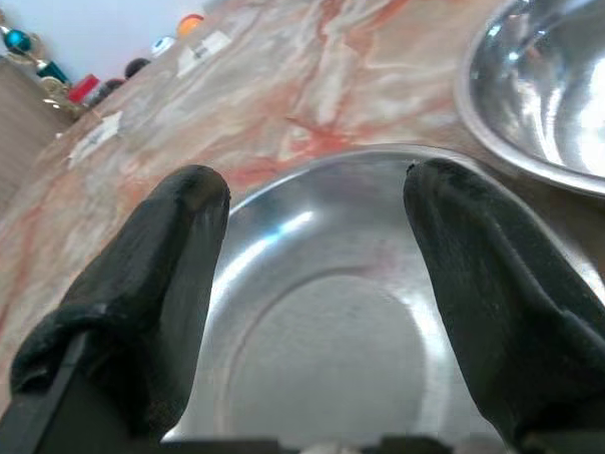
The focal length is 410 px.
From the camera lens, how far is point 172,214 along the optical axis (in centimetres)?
6.9

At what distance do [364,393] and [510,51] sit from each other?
0.468 feet

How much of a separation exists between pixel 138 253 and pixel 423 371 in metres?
0.112

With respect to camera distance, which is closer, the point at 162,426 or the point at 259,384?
the point at 162,426

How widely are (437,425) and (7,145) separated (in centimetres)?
111.5

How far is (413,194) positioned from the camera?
97mm

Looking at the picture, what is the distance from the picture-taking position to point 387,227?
178 mm

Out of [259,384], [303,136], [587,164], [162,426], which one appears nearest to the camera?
[162,426]

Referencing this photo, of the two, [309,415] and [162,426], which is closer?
[162,426]

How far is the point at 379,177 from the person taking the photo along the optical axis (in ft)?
0.593

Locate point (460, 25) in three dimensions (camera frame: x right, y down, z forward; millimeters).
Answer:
(102, -130, 253)

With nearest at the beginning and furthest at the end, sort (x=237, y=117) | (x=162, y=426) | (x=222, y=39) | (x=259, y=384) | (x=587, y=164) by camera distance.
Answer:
1. (x=162, y=426)
2. (x=587, y=164)
3. (x=259, y=384)
4. (x=237, y=117)
5. (x=222, y=39)

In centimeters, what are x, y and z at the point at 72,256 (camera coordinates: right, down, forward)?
(-21.1, 2.6, 37.1)

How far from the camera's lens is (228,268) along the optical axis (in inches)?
8.21

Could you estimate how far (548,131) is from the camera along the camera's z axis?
0.490ft

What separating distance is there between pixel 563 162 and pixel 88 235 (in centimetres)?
38.5

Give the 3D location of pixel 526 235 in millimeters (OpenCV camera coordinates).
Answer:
(35, 1, 62)

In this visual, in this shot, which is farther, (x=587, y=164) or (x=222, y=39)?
(x=222, y=39)

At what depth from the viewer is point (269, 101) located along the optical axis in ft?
1.150

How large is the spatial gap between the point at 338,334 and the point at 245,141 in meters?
0.206

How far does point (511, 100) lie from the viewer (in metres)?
0.149

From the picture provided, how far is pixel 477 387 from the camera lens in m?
0.070

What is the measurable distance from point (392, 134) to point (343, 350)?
0.415 ft
